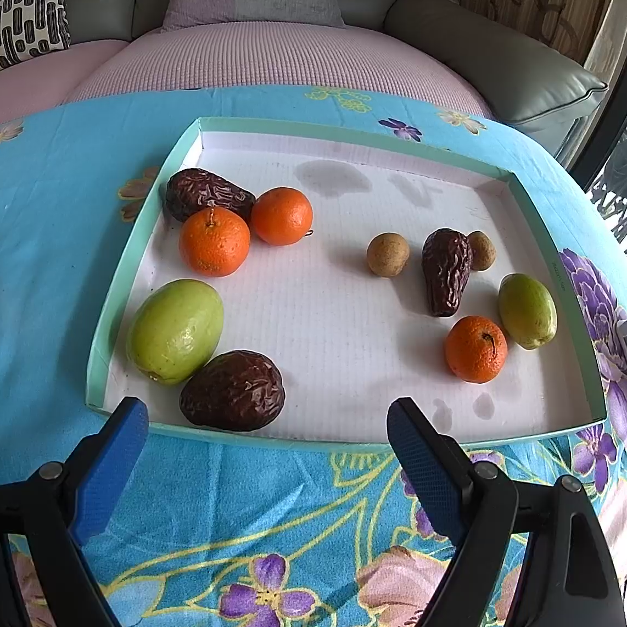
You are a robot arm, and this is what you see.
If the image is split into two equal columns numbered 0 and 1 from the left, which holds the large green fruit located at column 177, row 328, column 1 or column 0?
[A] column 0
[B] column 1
A
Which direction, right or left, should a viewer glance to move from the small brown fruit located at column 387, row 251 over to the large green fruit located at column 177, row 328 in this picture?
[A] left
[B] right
A
